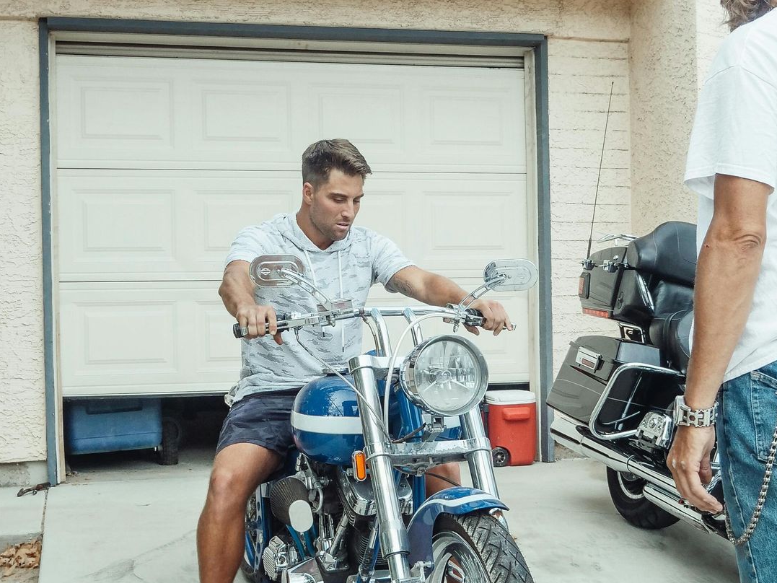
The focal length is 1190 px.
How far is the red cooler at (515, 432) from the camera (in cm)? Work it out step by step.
Endpoints: (511, 389), (511, 464)
True span ≈ 36.8 cm
Span in pixels = 464 - 389 = 75 px
Depth = focal length · true span / span in pixels = 1190 · 36.8 / 75 = 583.9 cm
